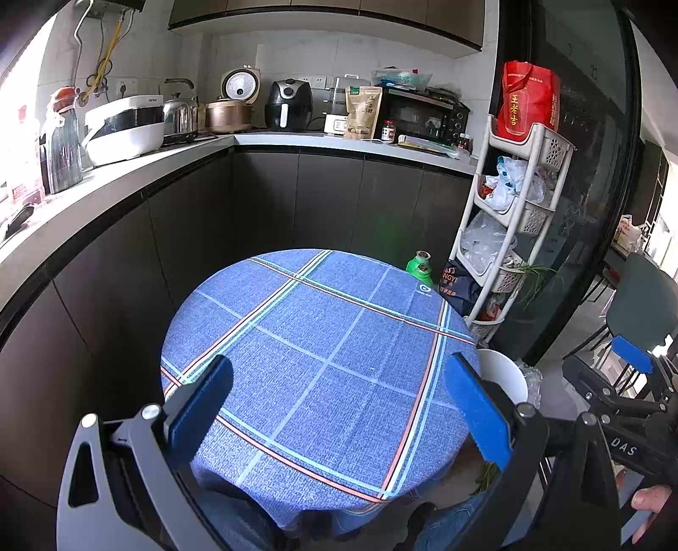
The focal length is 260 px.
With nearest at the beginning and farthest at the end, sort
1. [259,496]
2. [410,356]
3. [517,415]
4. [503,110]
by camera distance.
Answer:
[517,415] → [259,496] → [410,356] → [503,110]

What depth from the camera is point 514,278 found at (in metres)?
0.918

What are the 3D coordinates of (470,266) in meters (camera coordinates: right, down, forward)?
(0.582, -0.069, 1.063)

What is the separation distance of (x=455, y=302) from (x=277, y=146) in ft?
3.581

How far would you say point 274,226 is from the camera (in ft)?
4.136

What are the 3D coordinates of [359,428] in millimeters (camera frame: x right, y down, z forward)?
(25, 192, 302)

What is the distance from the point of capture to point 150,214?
0.512m

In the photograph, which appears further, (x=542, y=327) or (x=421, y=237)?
(x=421, y=237)

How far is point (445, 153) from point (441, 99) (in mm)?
345

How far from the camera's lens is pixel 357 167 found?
113.5cm

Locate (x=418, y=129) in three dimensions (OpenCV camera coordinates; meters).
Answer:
(0.452, -0.890, 1.291)

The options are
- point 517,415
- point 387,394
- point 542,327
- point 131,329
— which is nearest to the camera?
point 517,415

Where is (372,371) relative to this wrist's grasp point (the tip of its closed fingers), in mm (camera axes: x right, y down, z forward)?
(49, 103, 252)

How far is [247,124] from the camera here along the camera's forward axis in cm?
110.0

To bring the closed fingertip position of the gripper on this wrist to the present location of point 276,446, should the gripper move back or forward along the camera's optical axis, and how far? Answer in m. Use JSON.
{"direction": "forward", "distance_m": 0.135}

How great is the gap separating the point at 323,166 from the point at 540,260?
3.496 feet

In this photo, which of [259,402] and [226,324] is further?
[226,324]

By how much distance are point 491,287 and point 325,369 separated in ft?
2.831

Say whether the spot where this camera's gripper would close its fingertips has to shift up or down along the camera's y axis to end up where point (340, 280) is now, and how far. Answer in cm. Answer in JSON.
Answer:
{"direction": "up", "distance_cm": 3.7}

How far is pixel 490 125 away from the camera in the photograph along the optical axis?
80.5 cm

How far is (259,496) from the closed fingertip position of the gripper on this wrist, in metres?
0.241

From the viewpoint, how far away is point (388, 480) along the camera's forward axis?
24.2 cm

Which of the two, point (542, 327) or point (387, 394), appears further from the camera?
point (542, 327)

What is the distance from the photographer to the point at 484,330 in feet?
3.589

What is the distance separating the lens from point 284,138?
1026mm

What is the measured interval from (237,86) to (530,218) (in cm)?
159.7

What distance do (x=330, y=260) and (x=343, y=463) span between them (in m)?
0.459
